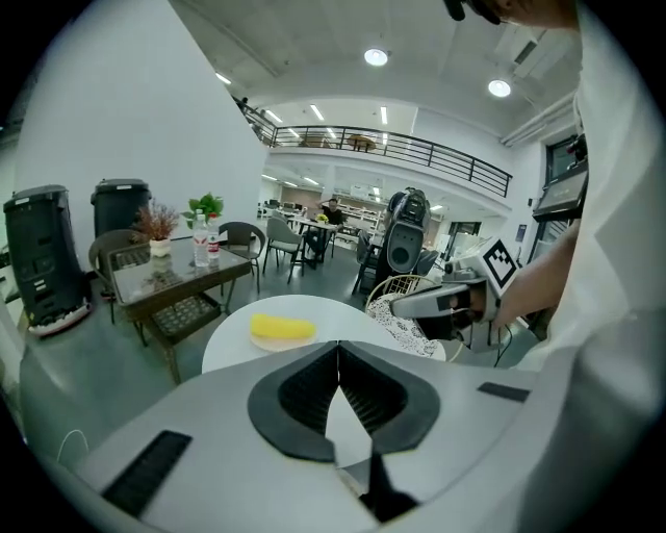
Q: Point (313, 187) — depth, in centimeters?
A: It's about 531.3 cm away.
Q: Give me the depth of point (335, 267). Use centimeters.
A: The depth is 293.0 cm.
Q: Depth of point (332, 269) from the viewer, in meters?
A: About 2.796 m from the camera.
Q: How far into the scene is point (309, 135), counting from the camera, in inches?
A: Depth: 161.5 in.
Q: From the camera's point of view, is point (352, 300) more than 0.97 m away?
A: Yep
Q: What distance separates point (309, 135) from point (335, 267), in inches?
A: About 172.2 in, straight-line.
